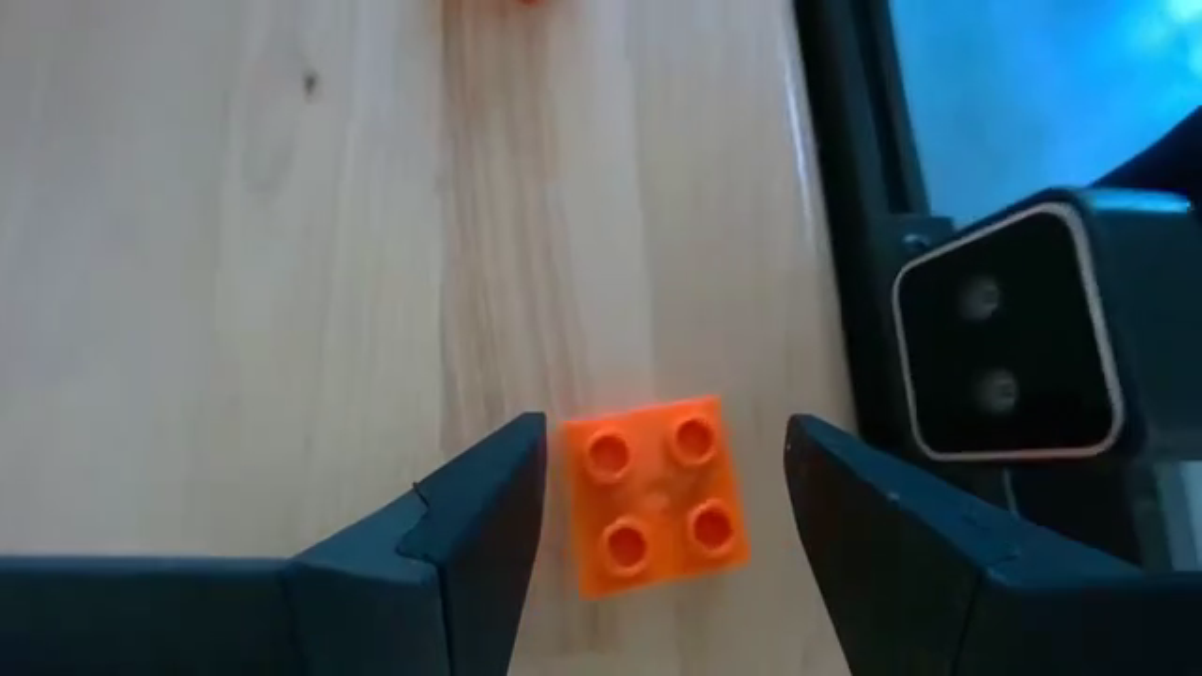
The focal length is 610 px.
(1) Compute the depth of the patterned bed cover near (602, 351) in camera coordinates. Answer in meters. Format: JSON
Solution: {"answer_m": null}
(2) Point to an orange block, then give the depth in meters. Format: JSON
Solution: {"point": [658, 492], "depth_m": 0.125}
